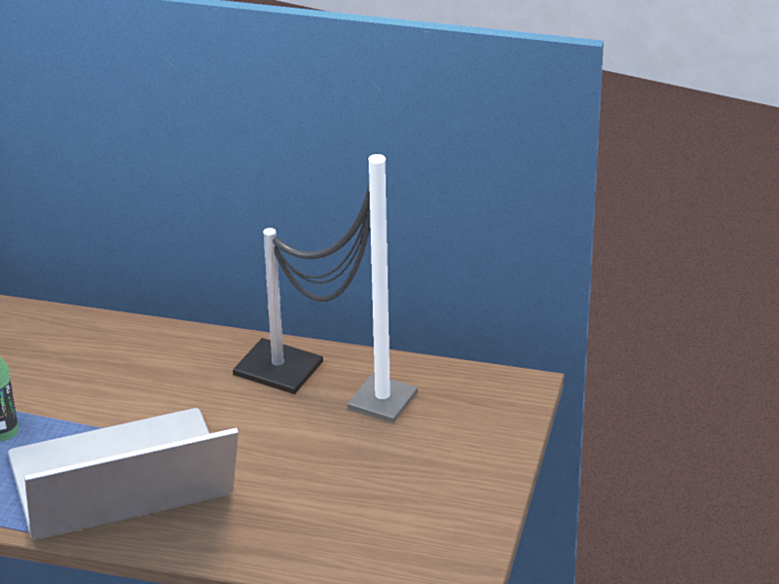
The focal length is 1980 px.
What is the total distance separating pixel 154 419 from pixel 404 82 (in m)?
0.663

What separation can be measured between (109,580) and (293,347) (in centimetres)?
100.2

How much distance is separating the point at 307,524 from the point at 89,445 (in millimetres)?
380

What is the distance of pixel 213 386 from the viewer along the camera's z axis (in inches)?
125.20

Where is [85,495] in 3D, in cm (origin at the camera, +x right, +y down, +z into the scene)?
(-43.3, 29.1, 282.4)

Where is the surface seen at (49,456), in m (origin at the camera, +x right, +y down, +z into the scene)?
(-0.519, 0.252, 3.026)

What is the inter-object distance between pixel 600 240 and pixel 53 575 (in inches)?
69.41

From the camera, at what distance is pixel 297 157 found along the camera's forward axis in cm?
328.4

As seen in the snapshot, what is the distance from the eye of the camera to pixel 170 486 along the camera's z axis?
2.882m

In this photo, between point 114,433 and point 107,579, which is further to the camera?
point 107,579

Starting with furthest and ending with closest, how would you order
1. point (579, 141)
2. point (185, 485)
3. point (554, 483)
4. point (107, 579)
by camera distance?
1. point (107, 579)
2. point (554, 483)
3. point (579, 141)
4. point (185, 485)

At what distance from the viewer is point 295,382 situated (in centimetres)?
316.3

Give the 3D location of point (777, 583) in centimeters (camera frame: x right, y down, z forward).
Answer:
(79.8, 60.0, 407.9)

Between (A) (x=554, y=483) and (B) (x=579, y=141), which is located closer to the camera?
(B) (x=579, y=141)

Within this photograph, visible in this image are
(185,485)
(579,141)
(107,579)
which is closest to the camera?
(185,485)

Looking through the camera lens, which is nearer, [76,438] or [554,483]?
[76,438]

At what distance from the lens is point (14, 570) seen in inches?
159.82

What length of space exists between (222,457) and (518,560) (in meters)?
1.000

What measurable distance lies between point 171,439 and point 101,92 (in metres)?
0.630

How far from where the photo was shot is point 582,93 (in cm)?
308.1

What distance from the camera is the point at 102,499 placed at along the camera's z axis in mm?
2851

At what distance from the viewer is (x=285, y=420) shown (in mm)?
3108

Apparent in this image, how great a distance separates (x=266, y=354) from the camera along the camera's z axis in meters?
3.221
